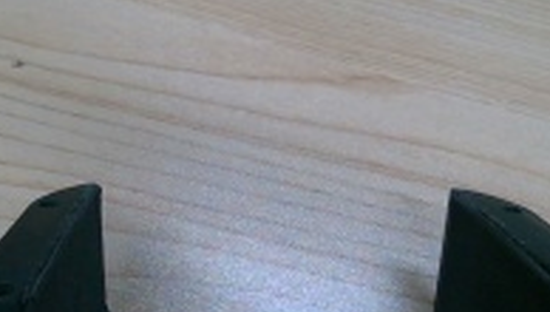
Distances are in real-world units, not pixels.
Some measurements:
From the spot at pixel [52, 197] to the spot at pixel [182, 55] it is 6 cm.
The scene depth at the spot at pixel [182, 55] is 14 cm.
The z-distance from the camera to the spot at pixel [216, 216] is 12 cm.
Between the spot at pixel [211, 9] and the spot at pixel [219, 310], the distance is 7 cm.
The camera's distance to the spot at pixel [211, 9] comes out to 15 cm.
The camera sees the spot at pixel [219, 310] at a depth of 11 cm.
